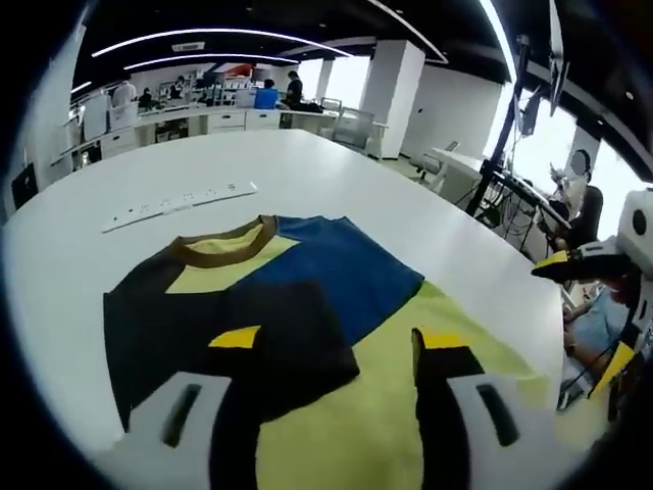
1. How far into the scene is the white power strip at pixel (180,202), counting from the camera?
27.9 cm.
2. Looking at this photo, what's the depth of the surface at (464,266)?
28.6 cm.
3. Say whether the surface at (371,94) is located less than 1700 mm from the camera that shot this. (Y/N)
N.
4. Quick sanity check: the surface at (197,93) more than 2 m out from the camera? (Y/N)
Y.
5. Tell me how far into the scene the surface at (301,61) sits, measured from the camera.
465.3 cm.
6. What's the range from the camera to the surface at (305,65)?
467.0 cm.
